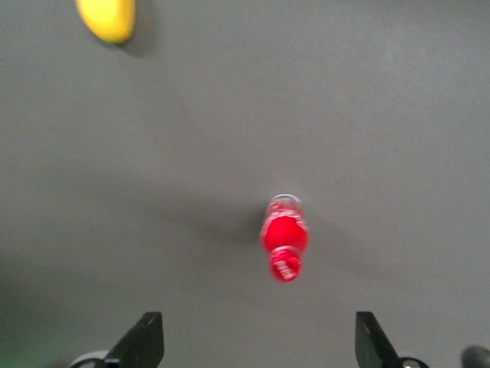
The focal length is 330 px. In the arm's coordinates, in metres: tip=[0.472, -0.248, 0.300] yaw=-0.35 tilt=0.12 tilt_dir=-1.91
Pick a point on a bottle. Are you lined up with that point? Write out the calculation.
Bottle: pixel (284, 233)
Spot straight below the gripper: (269, 190)
Error right in the picture ≈ 0.017 m
Error up in the picture ≈ -0.017 m
Picture right, in the arm's axes = (cos(yaw), sin(yaw)) = (cos(-0.35), sin(-0.35)) = (0.939, -0.343)
Picture up, in the arm's axes = (-sin(yaw), cos(yaw)) = (0.343, 0.939)
Move = error right * picture right + error up * picture up = 0.017 * (0.939, -0.343) + (-0.017) * (0.343, 0.939) = (0.010, -0.022) m
New position = tip + move = (0.472, -0.248) + (0.010, -0.022) = (0.482, -0.270) m
Length of the move = sqrt(0.010^2 + (-0.022)^2) = 0.024 m
Lined up (within 0.02 m)? 0.024 >= 0.02, so no
